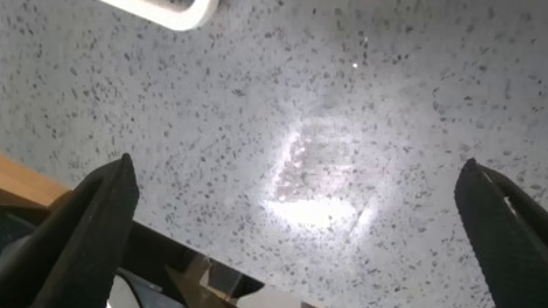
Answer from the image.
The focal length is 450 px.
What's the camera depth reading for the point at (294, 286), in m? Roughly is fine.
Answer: Around 0.28 m
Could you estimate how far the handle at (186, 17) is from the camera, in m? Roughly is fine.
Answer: Around 0.21 m
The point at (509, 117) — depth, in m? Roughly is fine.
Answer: Around 0.22 m
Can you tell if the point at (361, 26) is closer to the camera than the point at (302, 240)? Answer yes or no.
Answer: Yes
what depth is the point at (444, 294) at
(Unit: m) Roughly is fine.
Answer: Around 0.26 m
